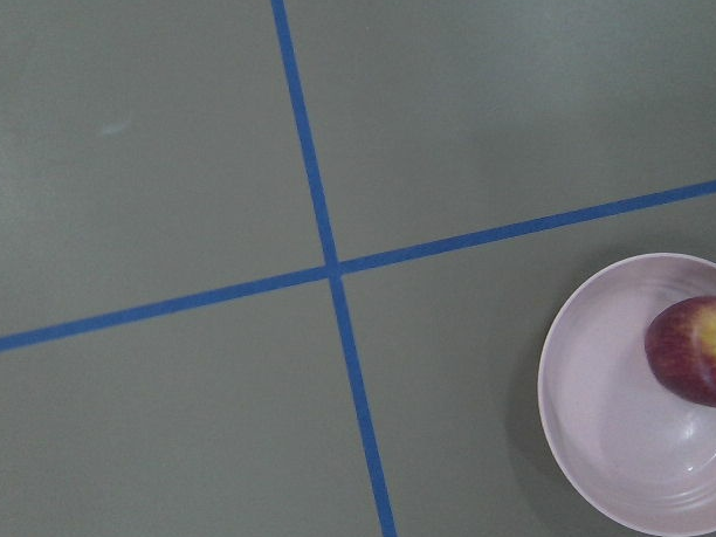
The picture puts the spot at pixel (112, 170) at a depth of 418 millimeters.
The distance from the camera to the spot at pixel (528, 446) comes out to 404 millimeters.
Along the camera's viewing axis, the spot at pixel (607, 394) is 406 millimeters out.
The spot at pixel (662, 118) is at a depth of 444 millimeters.
As the crow flies, the spot at pixel (112, 170) to the spot at pixel (387, 447) is 295 millimeters.
